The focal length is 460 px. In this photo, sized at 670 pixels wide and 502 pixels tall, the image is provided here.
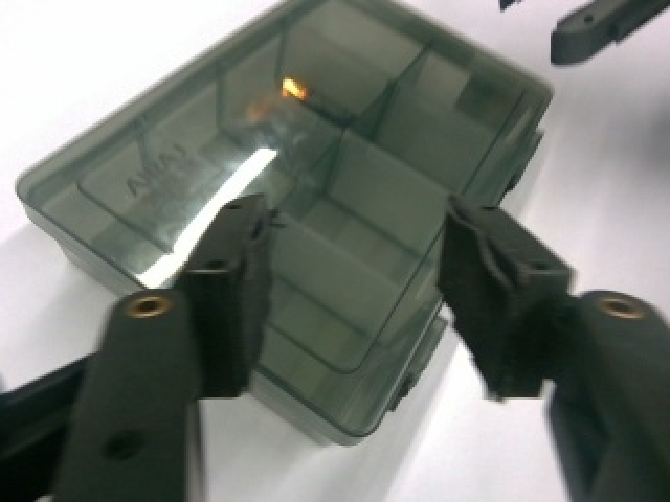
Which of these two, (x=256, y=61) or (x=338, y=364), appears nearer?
(x=338, y=364)

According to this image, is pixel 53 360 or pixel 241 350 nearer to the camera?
pixel 241 350

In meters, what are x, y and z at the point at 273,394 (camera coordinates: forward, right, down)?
(0.134, -0.018, 0.043)

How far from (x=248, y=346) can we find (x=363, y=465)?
10.0 cm

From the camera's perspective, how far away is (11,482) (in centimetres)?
6.2

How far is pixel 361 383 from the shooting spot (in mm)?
177

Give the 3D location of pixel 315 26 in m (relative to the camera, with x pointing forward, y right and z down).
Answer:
(0.231, -0.010, -0.115)

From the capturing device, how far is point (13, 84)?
0.216 metres

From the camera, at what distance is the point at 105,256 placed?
140 mm

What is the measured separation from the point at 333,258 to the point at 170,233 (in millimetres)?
76

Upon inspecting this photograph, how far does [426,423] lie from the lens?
0.177 m

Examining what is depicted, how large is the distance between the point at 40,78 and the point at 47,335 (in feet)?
0.453

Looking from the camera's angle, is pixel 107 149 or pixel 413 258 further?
pixel 413 258

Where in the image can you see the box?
(185,157)

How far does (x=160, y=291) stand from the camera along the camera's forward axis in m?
0.080

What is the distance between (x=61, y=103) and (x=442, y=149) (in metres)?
0.187

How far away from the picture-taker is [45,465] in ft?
0.214

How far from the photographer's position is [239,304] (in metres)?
0.082
